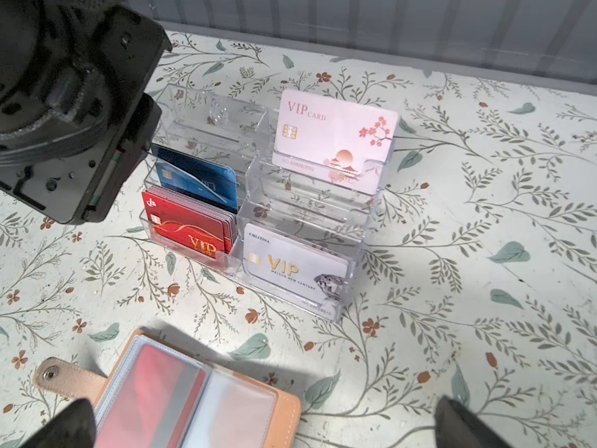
Prompt: If this photo were rotated 180 degrees, which would then sit nearer the top edge, the red credit card at pixel (x=179, y=220) or the pink VIP card at pixel (x=333, y=132)? Return JSON.
Response: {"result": "the red credit card"}

Prompt: If paint floods the photo upward from the bottom, does the pink VIP card at pixel (x=333, y=132) stay clear of it longer than the red credit card at pixel (x=179, y=220)? Return JSON.
Response: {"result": "yes"}

Prompt: Would choosing the red credit card at pixel (x=179, y=220) be an error if the request was for whichever of the red credit card at pixel (x=179, y=220) and the pink VIP card at pixel (x=333, y=132) is further left in the image? Return JSON.
Response: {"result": "no"}

Prompt: If this photo were rotated 90 degrees clockwise, would the blue credit card at pixel (x=197, y=177) be above or below the pink VIP card at pixel (x=333, y=132)? Return JSON.
Response: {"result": "above"}

Prompt: If the image were mistakenly rotated a full 360 degrees, which side of centre would the blue credit card at pixel (x=197, y=177) land on, right or left? Return JSON.
Response: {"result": "left"}

